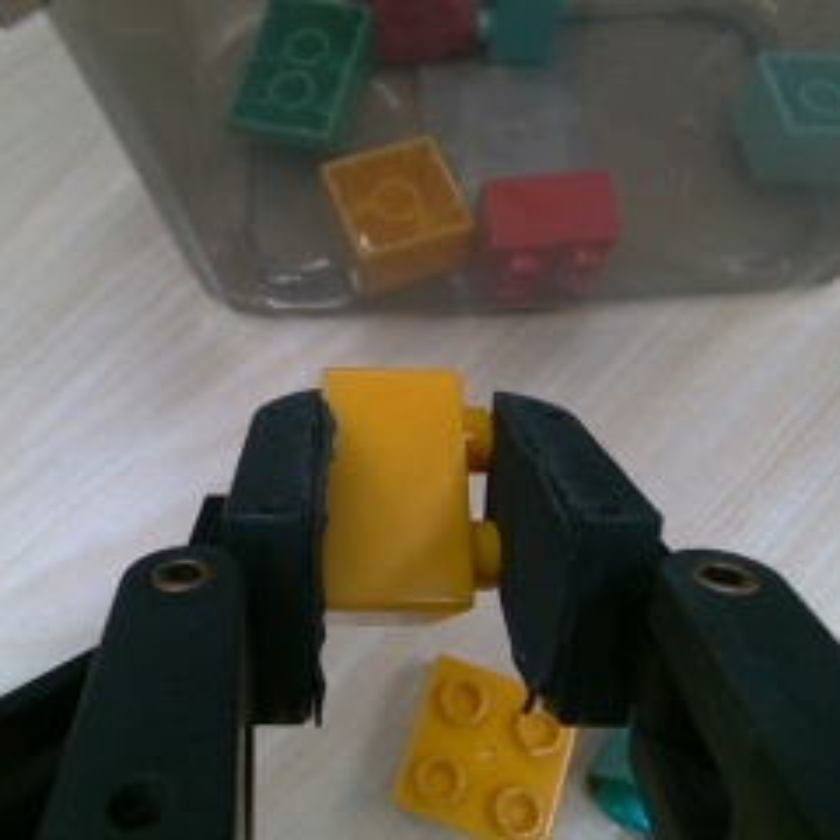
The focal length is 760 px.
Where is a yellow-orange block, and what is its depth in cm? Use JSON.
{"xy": [481, 778], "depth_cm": 15.2}
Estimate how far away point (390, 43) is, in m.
0.119
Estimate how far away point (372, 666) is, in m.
0.181
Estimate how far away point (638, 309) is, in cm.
21.7
